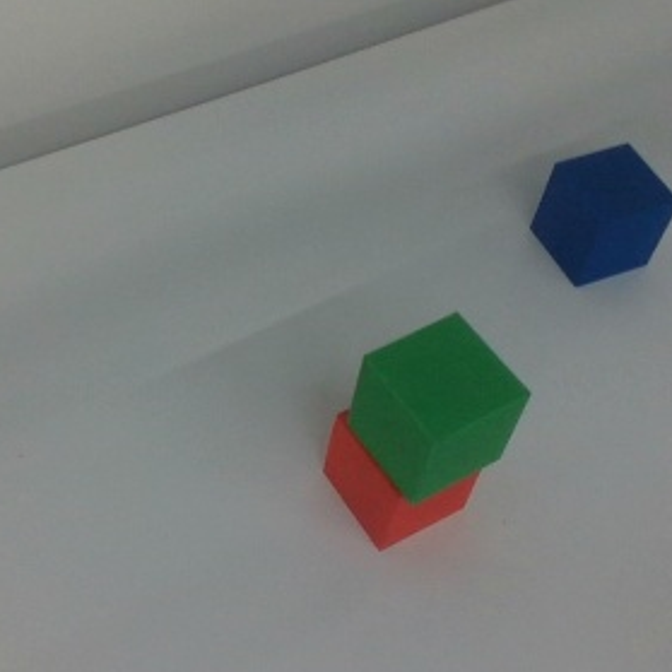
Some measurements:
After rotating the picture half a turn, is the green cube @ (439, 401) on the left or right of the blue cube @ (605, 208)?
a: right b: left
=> a: right
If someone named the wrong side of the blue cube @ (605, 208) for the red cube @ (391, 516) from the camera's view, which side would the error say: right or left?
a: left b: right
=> b: right
